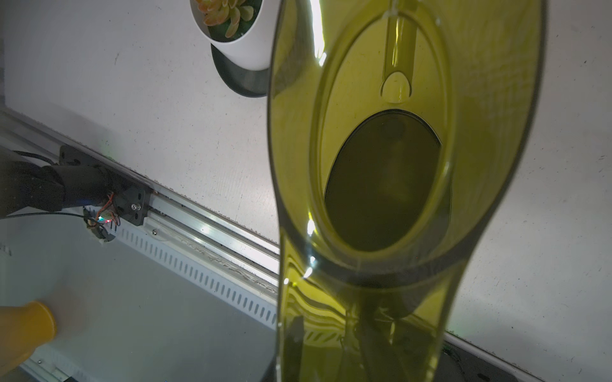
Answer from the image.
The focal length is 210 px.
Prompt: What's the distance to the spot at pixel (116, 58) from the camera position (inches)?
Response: 13.5 in

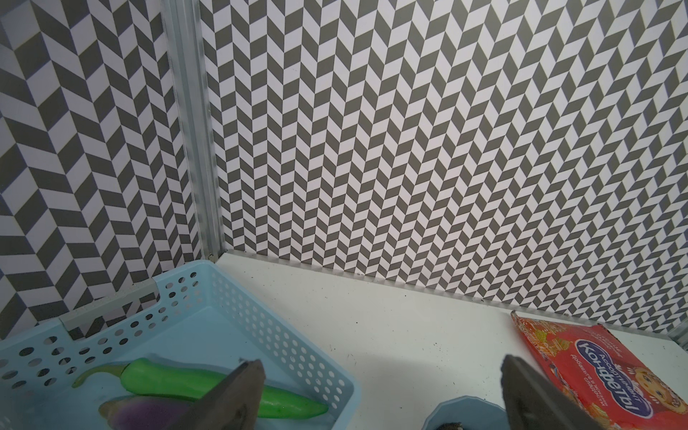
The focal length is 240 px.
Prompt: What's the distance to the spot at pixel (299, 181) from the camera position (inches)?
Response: 17.9 in

